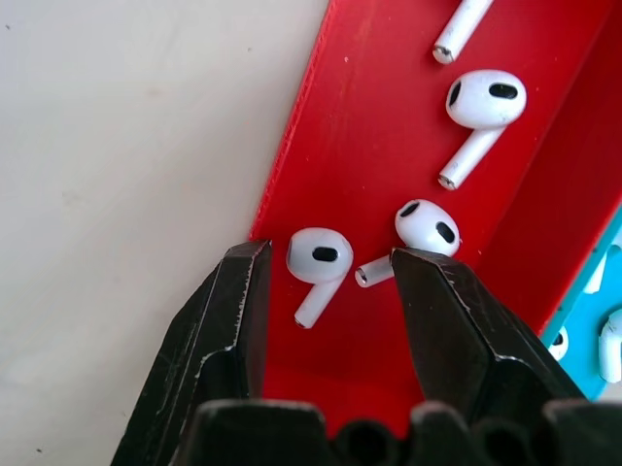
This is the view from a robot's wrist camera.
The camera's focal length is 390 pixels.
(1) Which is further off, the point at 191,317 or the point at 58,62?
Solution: The point at 58,62.
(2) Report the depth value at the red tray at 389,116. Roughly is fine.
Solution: Approximately 104 mm.
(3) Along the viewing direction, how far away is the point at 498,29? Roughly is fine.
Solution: Approximately 99 mm.
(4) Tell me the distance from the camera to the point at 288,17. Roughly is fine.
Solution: Approximately 96 mm.
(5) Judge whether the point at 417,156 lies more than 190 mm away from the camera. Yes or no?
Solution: No.
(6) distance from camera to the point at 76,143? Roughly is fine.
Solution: Approximately 98 mm.
